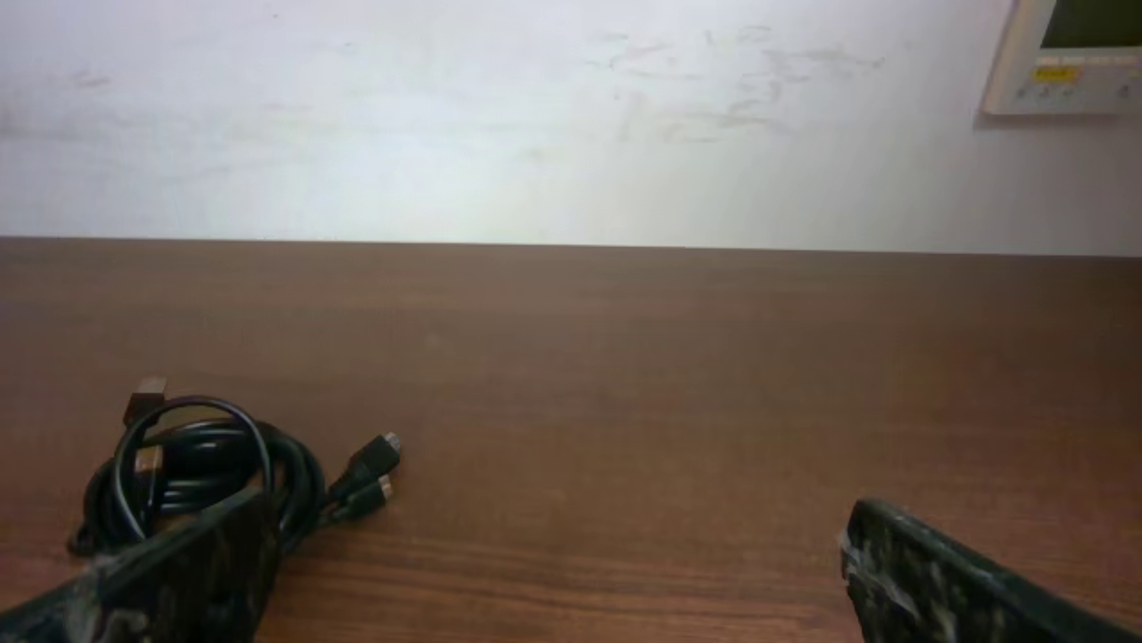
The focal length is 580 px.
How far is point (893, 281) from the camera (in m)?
0.548
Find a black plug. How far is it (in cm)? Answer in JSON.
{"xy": [375, 461], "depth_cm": 32.8}
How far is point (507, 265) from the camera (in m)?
0.589
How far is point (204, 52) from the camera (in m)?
0.564
